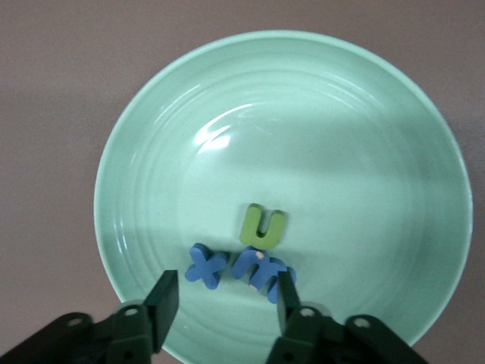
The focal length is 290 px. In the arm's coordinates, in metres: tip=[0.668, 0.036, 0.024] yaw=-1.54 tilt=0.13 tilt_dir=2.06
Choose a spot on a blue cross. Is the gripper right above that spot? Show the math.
Blue cross: pixel (207, 266)
Spot straight below the gripper: (232, 277)
Error right in the picture ≈ -0.015 m
Error up in the picture ≈ 0.009 m
Picture right, in the arm's axes = (cos(yaw), sin(yaw)) = (cos(-1.54), sin(-1.54)) = (0.031, -1.000)
Picture up, in the arm's axes = (-sin(yaw), cos(yaw)) = (1.000, 0.031)
Move = error right · picture right + error up · picture up = -0.015 · (0.031, -1.000) + 0.009 · (1.000, 0.031) = (0.009, 0.015) m
Goal = tip + move = (0.668, 0.036) + (0.009, 0.015) = (0.677, 0.051) m
Distance to move = √(0.009² + 0.015²) = 0.017 m
Lined up (within 0.02 m)? 0.017 < 0.02, so yes
